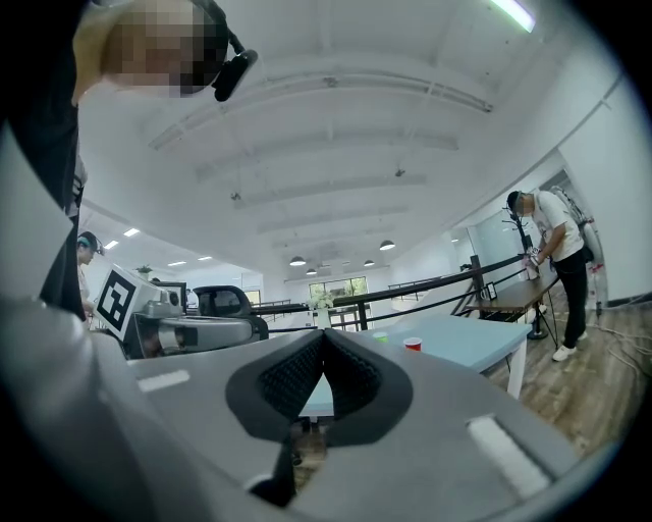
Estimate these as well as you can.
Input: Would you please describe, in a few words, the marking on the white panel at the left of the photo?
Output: Black-and-white square fiducial-style marker
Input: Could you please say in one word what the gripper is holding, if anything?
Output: Nothing
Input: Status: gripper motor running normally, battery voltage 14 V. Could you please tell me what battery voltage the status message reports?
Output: 14 V
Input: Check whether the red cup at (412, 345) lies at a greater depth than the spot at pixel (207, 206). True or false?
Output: False.
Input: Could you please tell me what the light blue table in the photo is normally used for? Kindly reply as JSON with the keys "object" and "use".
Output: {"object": "table", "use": "putting things on or working at"}
